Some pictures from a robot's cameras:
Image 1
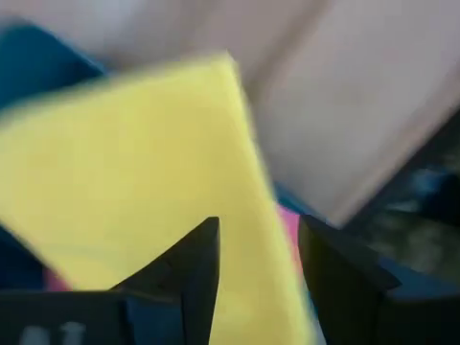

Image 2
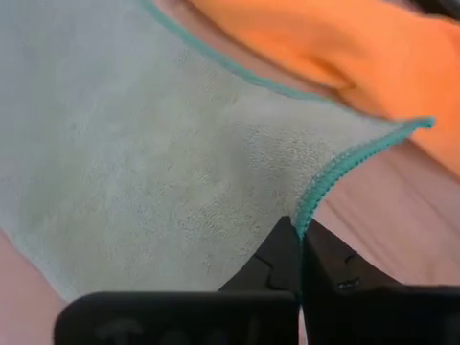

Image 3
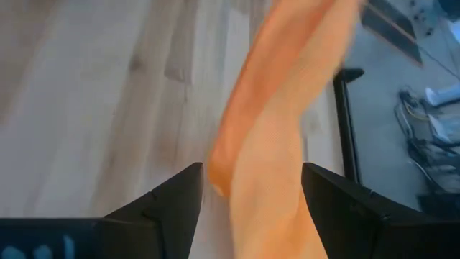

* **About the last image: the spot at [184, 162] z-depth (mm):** 290
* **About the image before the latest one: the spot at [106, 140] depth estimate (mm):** 224
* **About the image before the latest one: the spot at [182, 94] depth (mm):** 243
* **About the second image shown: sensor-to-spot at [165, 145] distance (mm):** 227
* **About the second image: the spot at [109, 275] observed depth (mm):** 195
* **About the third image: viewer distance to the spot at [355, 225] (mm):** 68
